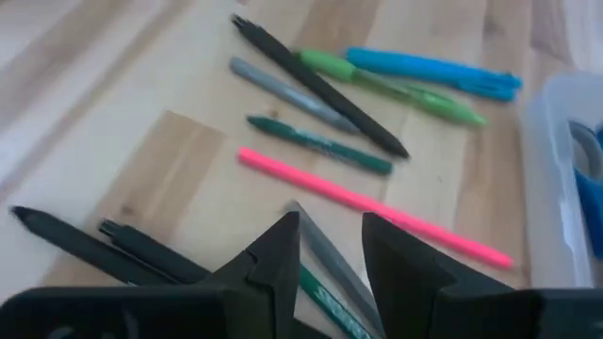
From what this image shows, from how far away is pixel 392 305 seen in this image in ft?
0.26

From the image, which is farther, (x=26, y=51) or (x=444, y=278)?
(x=26, y=51)

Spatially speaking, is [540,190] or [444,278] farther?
[540,190]

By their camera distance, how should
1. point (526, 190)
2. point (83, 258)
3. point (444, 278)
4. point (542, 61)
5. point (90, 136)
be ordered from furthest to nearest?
point (542, 61)
point (526, 190)
point (90, 136)
point (83, 258)
point (444, 278)

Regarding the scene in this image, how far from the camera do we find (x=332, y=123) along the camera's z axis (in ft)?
0.61

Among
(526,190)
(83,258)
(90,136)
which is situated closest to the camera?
(83,258)

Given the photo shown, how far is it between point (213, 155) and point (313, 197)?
59 millimetres

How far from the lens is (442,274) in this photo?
0.06 metres

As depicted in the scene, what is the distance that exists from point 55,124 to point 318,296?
0.528 feet

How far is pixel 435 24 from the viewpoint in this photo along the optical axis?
0.810 ft

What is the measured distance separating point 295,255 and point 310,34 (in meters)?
0.18

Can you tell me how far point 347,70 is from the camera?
0.645 ft

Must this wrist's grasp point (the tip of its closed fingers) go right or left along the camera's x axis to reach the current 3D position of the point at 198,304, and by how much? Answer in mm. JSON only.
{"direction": "left", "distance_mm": 23}

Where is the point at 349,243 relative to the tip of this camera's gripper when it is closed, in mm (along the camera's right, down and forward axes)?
(14, 19, 52)

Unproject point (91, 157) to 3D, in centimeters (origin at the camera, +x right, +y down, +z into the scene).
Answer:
(-10.7, -0.7, 15.5)

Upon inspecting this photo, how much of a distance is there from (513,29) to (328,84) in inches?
7.61

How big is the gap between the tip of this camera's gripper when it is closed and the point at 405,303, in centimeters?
4.2

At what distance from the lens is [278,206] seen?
0.532ft

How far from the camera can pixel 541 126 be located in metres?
0.19

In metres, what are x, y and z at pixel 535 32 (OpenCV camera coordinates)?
(0.206, -0.123, 0.268)

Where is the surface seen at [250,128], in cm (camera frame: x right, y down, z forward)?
(-3.0, -2.5, 17.8)

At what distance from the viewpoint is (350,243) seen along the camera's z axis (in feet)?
0.53

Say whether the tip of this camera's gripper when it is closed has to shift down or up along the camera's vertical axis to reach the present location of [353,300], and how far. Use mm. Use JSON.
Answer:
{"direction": "down", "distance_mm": 44}

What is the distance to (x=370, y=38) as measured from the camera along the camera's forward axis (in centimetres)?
22.7

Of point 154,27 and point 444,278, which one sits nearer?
point 444,278

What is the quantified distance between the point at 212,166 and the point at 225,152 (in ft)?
0.04

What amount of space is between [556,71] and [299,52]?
219 mm
